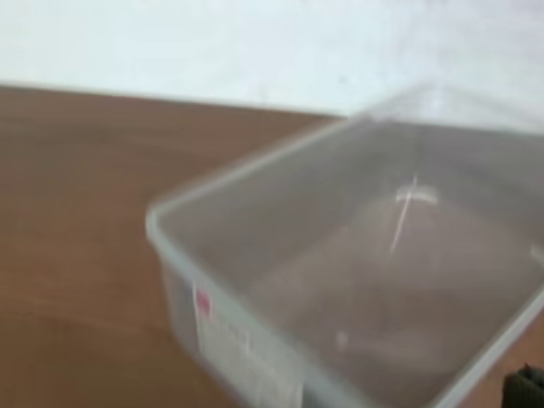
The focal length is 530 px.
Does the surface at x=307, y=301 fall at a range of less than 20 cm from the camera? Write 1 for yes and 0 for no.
0

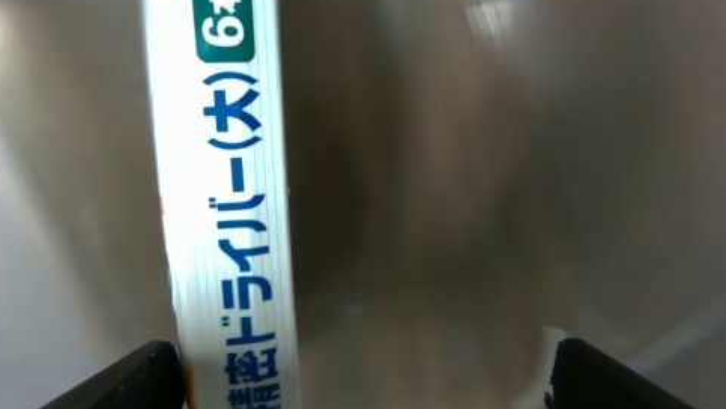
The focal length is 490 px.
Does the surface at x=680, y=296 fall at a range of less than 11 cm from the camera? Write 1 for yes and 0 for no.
0

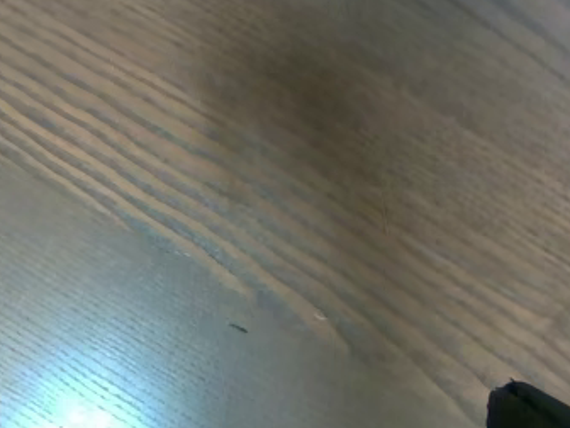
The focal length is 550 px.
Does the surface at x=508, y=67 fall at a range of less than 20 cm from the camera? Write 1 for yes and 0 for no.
0

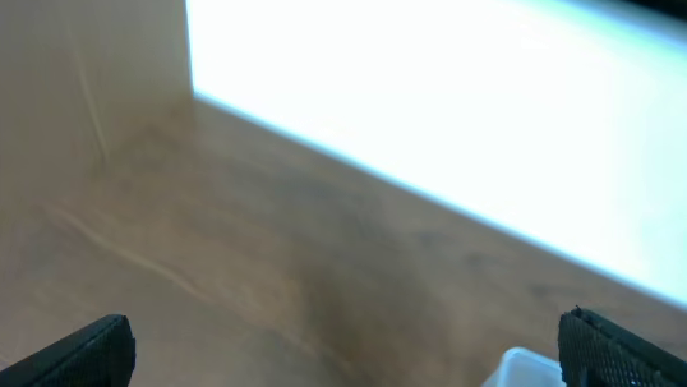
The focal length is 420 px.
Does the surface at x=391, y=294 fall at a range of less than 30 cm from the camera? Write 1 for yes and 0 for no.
0

